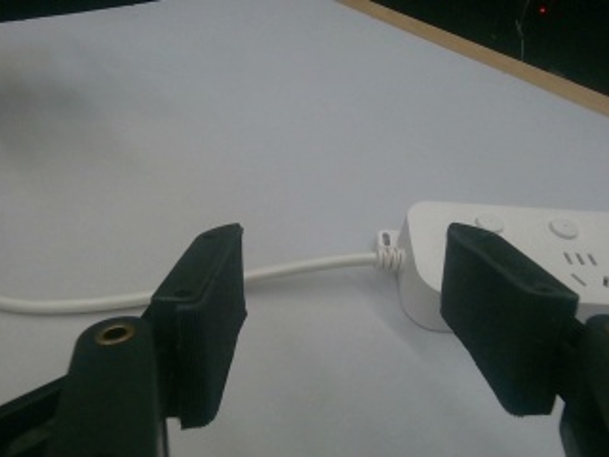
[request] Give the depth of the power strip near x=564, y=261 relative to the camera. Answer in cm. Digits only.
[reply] 20.9
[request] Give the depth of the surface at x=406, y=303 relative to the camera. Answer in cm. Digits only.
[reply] 21.4
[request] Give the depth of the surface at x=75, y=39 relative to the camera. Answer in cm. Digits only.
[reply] 45.4
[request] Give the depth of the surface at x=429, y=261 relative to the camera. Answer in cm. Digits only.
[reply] 20.3
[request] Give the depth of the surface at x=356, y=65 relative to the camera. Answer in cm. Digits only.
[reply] 44.1
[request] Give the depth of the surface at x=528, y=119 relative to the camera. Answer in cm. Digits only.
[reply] 37.4
